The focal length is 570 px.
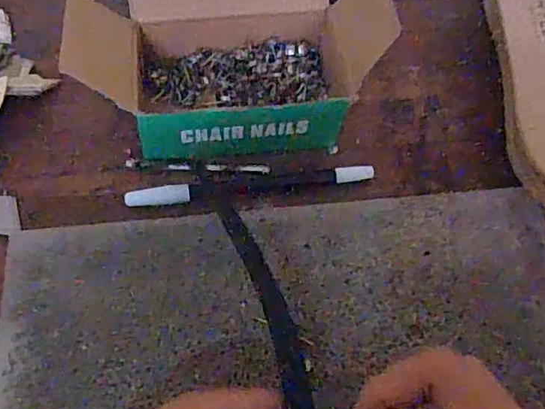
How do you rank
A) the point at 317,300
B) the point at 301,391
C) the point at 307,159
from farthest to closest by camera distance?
the point at 307,159 > the point at 317,300 > the point at 301,391

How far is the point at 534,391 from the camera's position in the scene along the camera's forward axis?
0.915 ft

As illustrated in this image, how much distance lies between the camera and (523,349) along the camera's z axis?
0.290 metres

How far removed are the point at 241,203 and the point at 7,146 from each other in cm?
14.0

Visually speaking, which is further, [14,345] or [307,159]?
[307,159]

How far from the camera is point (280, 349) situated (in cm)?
27.8

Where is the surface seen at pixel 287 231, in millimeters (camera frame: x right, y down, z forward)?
(8, 15, 311)

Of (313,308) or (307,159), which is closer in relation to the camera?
(313,308)

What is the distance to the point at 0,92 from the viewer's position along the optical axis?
1.022 ft

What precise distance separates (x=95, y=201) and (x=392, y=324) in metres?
0.177

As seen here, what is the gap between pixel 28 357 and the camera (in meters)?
0.268

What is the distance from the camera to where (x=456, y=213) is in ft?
1.066

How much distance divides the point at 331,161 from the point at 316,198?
0.029m

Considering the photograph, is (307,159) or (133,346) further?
(307,159)

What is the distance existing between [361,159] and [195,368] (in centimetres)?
16.0

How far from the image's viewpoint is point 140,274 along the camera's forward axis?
0.295 metres

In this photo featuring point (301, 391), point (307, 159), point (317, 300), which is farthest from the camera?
point (307, 159)

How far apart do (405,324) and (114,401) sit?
0.485ft

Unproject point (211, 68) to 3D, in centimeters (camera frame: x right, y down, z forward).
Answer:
(-3.9, -8.6, 35.7)

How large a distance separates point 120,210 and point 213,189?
5.5 centimetres

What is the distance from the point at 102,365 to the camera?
0.883ft

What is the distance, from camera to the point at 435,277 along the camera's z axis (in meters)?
0.305

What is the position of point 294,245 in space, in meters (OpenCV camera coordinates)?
(0.012, 0.022, 0.307)
